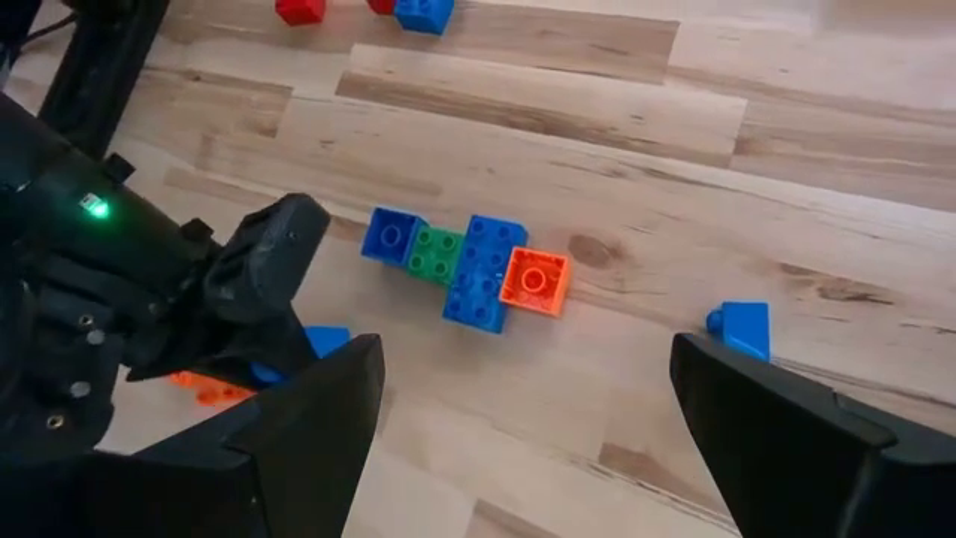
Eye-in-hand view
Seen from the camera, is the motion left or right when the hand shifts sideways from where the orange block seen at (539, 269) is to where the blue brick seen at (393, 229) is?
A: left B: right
A
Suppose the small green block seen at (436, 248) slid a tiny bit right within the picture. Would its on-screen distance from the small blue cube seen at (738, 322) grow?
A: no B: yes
A
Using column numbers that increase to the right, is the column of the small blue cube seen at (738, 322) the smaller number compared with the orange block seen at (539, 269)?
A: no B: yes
A
